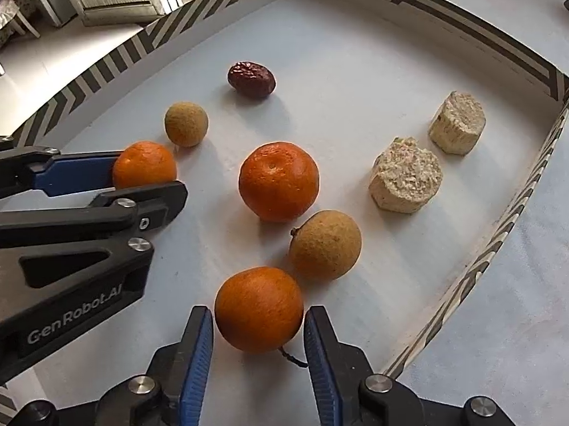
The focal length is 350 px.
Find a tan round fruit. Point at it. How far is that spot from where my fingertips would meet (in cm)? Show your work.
Where the fingertips would meet: at (255, 326), depth ≈ 12.9 cm
Tan round fruit: at (323, 250), depth ≈ 12.6 cm
Forward = object depth − fingertip depth = 12.6 − 12.9 = -0.3 cm
Right of the fingertips ≈ 2.5 cm
Down from the fingertips ≈ -2.9 cm
Distance = √(forward² + right² + down²) = √((-0.3)² + 2.5² + (-2.9)²) = 3.8 cm
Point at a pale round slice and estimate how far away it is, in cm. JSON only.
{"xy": [456, 126], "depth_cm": 14.2}
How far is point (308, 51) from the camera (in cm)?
20.4
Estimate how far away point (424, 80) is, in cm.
17.9
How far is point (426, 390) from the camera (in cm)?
11.7
